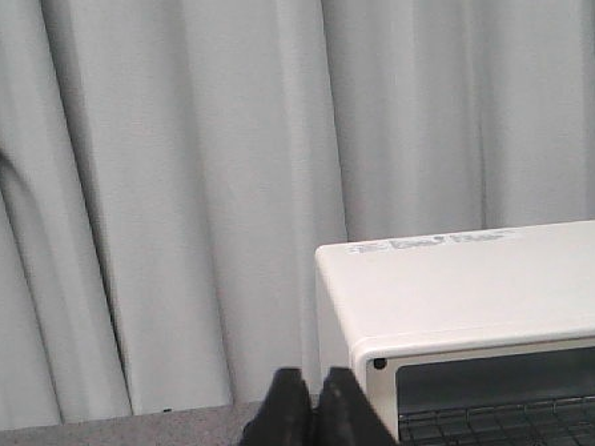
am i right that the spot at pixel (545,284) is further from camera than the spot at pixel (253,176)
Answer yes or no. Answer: no
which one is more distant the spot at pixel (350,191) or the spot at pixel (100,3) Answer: the spot at pixel (350,191)
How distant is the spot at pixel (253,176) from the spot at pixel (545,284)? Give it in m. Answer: 0.328 meters
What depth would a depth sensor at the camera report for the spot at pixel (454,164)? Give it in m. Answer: 0.685 meters
